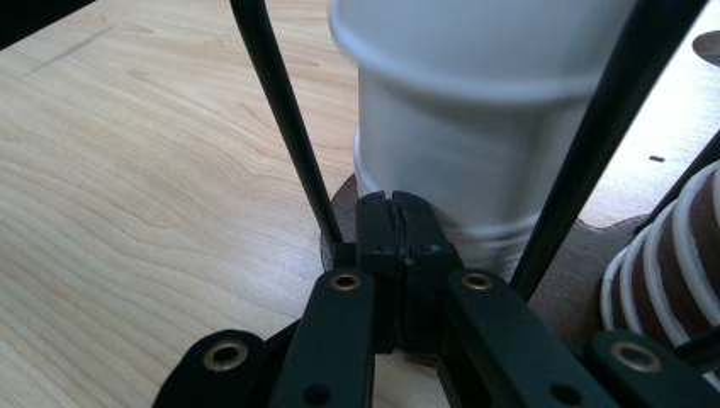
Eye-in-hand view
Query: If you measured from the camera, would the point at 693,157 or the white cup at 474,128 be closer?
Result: white cup at 474,128
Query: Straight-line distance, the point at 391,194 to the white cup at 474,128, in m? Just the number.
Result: 0.032
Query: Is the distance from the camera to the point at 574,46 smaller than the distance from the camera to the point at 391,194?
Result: yes
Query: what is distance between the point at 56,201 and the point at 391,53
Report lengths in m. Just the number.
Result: 0.228
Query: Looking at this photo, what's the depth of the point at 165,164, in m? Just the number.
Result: 0.217
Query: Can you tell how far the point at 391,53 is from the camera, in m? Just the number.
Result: 0.066
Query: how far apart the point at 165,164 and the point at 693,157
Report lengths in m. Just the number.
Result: 0.281
